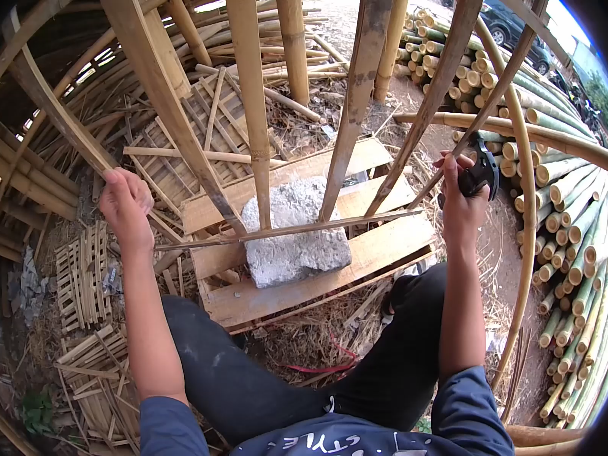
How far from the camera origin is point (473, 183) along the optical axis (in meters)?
0.23

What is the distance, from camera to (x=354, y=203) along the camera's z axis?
569 millimetres

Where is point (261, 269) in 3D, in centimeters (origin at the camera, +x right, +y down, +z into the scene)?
(-7.8, 7.7, 42.1)

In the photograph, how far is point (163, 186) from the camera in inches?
32.44

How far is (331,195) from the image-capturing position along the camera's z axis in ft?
1.08

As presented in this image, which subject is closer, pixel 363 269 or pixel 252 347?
pixel 363 269

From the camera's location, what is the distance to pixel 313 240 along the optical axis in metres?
0.44

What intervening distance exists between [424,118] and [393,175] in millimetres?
107

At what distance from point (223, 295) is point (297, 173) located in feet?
1.16

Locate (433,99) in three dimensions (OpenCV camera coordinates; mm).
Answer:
(116, -113, 159)

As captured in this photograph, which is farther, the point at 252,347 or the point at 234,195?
the point at 252,347

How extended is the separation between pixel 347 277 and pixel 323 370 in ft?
1.41

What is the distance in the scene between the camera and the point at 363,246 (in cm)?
53.4

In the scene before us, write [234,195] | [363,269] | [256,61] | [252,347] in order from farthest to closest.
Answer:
[252,347]
[234,195]
[363,269]
[256,61]

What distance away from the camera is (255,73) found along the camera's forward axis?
0.437 feet

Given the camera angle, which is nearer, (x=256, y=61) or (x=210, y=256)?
(x=256, y=61)

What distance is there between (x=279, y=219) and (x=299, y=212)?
40 millimetres

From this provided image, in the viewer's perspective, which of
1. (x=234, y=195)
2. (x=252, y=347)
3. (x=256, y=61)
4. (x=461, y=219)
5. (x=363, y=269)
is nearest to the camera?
(x=256, y=61)

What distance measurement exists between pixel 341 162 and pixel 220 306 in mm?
409

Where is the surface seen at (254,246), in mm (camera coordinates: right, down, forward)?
(-93, 34, 435)

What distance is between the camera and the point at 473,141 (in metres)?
0.20

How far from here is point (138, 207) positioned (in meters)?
0.22

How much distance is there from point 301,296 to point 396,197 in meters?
0.36
